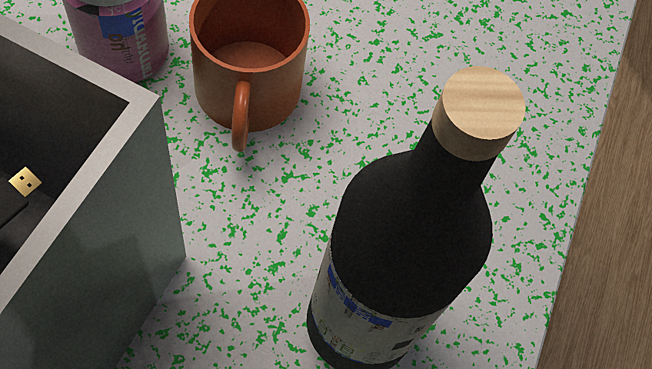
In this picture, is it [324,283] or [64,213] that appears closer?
[64,213]

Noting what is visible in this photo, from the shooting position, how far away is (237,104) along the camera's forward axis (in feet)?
1.736

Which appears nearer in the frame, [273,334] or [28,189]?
[28,189]

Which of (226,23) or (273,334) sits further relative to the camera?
(226,23)

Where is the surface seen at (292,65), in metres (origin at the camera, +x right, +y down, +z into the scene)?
(-0.023, -0.082, 0.544)

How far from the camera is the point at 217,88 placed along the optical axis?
1.826 ft

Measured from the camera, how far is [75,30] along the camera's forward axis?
558 mm

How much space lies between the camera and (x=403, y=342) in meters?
0.454

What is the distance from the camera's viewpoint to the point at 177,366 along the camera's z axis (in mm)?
525

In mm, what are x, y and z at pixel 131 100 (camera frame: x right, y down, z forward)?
(-88, -38, 356)

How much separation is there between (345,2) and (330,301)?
1.025ft

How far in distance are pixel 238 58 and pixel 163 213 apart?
0.210 metres

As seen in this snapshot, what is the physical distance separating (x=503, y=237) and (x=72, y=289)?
0.332 m

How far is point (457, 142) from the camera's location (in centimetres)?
28.1

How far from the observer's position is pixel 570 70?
66.0 cm

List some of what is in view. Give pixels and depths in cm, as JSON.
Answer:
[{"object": "mug", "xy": [248, 47], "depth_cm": 63.1}]

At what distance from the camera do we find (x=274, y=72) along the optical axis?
0.535 meters

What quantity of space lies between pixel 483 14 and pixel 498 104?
418 millimetres
